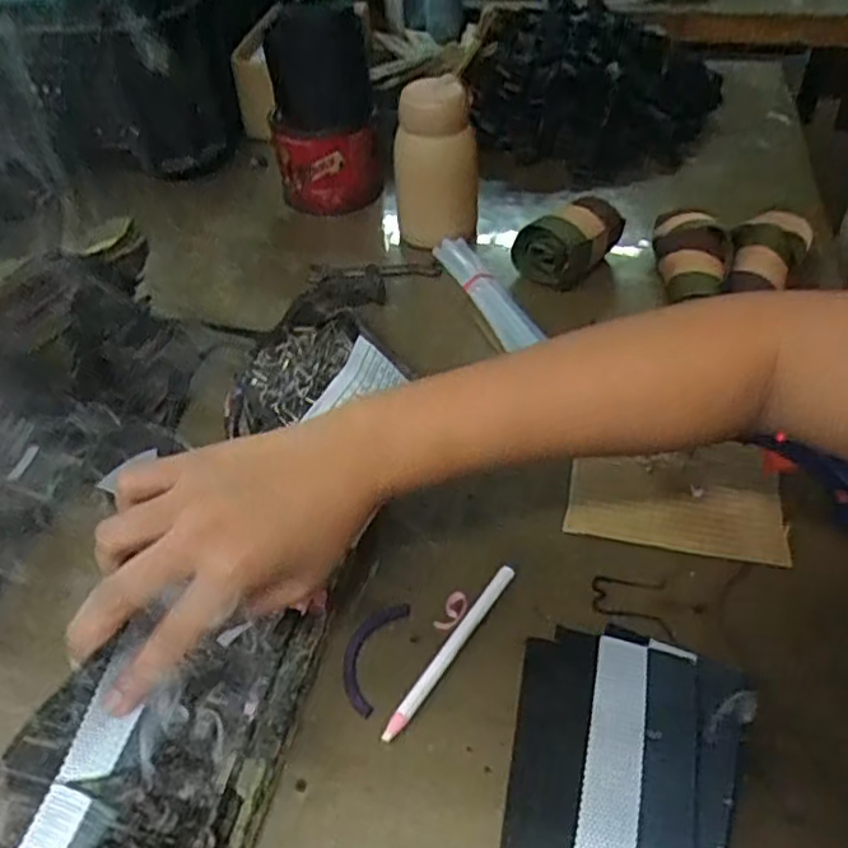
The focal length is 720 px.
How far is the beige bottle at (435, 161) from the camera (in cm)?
64.8
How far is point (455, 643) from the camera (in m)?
0.403
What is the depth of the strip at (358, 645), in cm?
41.1
